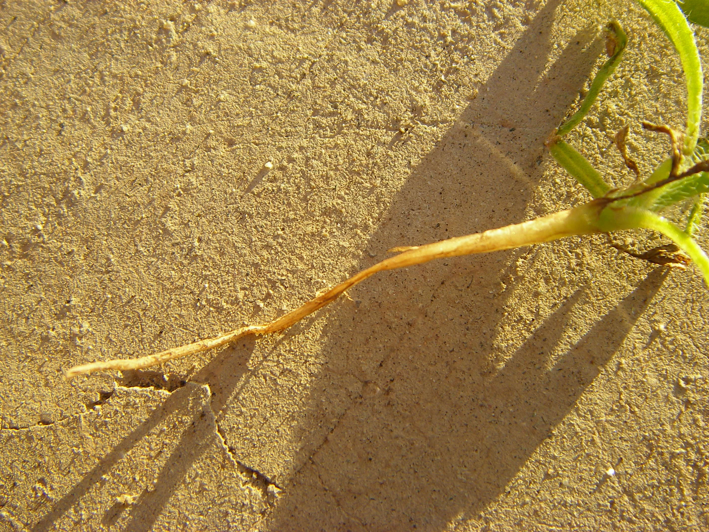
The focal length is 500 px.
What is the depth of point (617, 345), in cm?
7.9
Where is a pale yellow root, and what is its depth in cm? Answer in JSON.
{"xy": [405, 260], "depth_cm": 7.3}
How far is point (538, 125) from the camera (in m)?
0.085
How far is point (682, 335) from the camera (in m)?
0.079
